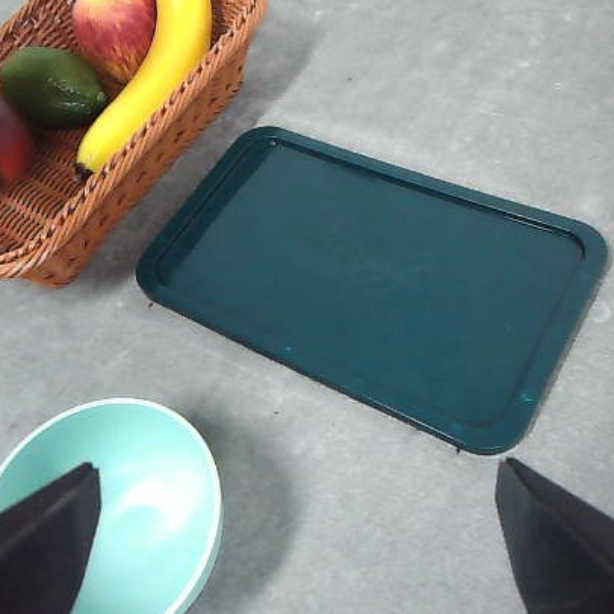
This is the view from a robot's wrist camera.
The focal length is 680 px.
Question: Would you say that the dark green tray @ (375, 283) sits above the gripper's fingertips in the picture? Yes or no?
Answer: Yes

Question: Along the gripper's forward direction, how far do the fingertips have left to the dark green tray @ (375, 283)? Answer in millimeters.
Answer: 297 mm

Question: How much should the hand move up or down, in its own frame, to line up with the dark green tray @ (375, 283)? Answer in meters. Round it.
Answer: Down by 0.06 m

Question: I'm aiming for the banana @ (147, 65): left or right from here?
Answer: Left

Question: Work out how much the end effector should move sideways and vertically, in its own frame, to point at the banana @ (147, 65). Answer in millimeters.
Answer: Left by 106 mm, up by 65 mm

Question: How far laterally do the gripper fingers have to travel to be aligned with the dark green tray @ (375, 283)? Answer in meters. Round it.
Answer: Right by 0.05 m

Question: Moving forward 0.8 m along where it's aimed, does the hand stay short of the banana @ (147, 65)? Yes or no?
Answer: No

